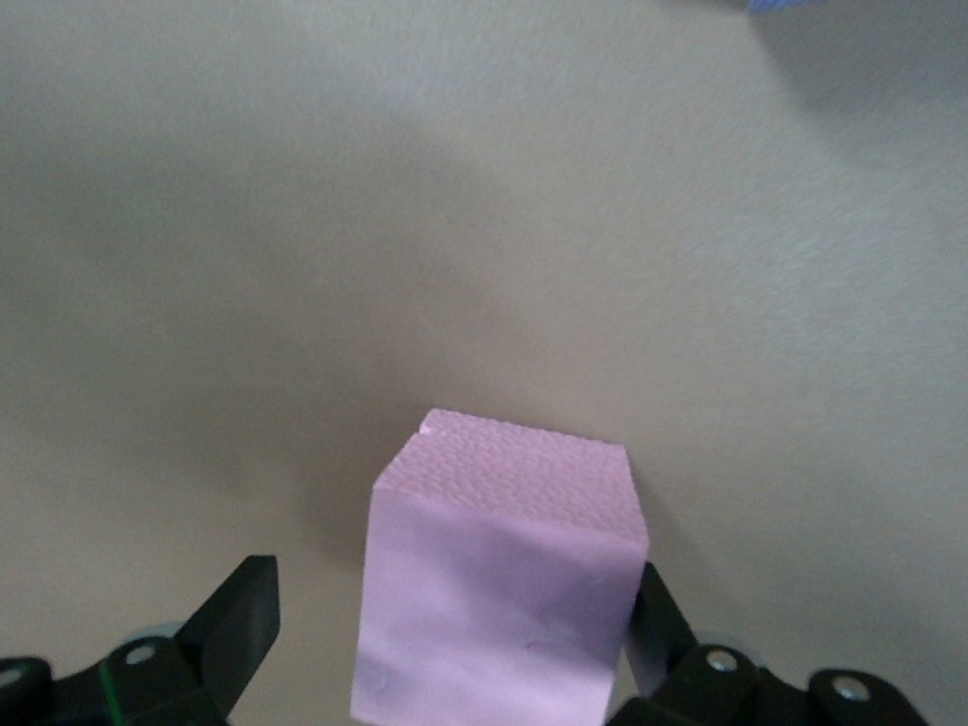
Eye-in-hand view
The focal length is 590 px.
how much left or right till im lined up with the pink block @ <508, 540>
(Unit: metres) Roughly 0.015 metres right for the pink block @ <508, 540>.
